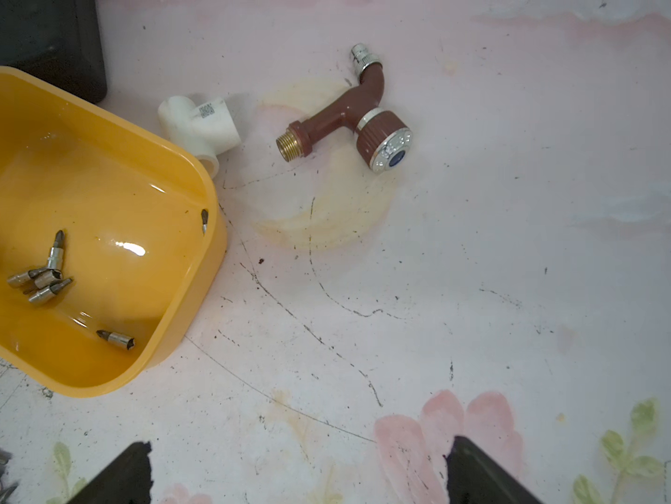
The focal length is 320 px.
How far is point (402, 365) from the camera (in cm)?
24.1
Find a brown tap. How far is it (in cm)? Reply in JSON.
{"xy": [386, 136], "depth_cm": 23.3}
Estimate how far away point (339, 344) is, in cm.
24.7
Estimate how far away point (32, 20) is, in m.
0.25
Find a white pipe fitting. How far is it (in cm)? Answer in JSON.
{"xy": [198, 128], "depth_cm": 25.0}
